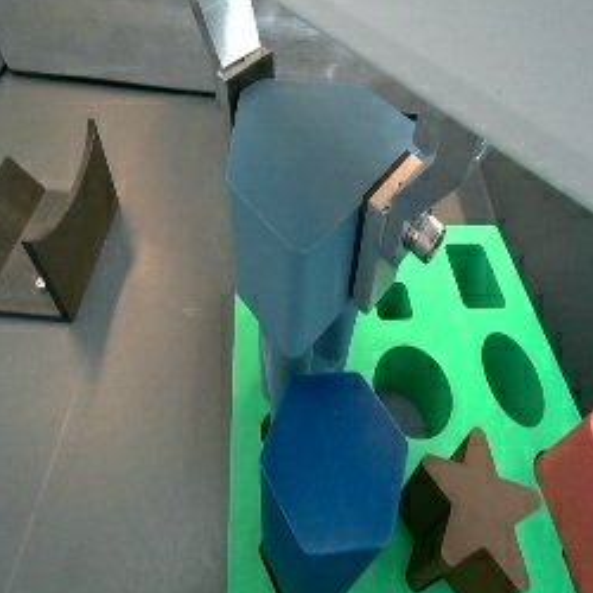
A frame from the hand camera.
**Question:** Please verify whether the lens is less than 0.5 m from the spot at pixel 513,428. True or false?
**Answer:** true

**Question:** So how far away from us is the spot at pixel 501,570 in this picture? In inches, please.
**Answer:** 6.1 in

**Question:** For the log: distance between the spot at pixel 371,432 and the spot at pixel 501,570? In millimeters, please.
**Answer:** 84 mm

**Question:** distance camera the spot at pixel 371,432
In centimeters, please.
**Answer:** 12.6 cm

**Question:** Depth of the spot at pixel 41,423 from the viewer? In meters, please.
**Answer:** 0.273 m

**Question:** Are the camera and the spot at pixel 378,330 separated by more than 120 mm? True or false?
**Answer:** true

